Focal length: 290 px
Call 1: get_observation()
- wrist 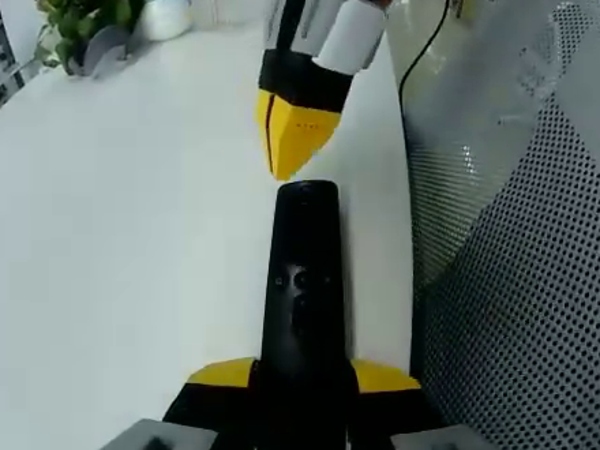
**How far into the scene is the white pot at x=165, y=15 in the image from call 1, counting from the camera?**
Looks like 41.4 cm.

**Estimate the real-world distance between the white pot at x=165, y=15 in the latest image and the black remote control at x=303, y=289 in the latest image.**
About 59.6 cm apart.

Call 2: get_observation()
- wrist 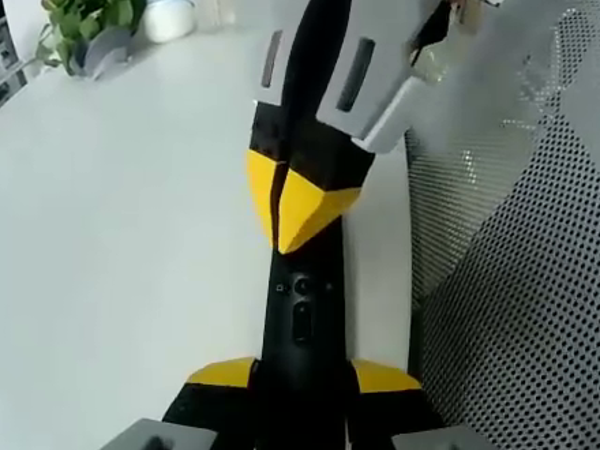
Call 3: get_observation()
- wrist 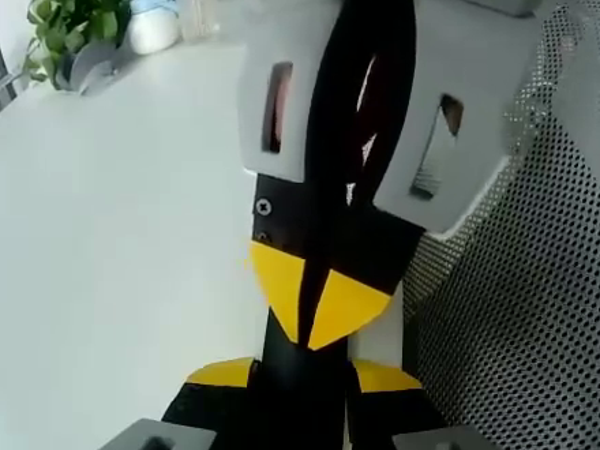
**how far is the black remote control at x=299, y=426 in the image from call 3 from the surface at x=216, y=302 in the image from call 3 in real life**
About 8.4 cm, straight-line.

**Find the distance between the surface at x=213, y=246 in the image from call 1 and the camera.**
The depth is 17.2 cm.

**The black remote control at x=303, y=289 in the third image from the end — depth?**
The black remote control at x=303, y=289 in the third image from the end sits about 12.0 cm away.

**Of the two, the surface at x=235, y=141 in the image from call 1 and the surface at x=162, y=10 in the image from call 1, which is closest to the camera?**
That would be the surface at x=235, y=141 in the image from call 1.

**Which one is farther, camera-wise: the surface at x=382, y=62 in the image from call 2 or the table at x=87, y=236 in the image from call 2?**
The table at x=87, y=236 in the image from call 2 is further away.

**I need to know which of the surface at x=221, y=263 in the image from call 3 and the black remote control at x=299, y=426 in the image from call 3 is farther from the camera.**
The more distant is the surface at x=221, y=263 in the image from call 3.

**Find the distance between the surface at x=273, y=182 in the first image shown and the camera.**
Somewhere near 20.1 cm.

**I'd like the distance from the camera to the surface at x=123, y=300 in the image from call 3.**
The surface at x=123, y=300 in the image from call 3 sits about 15.3 cm away.

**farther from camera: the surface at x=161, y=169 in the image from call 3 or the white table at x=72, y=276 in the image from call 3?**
The surface at x=161, y=169 in the image from call 3, I'd say.

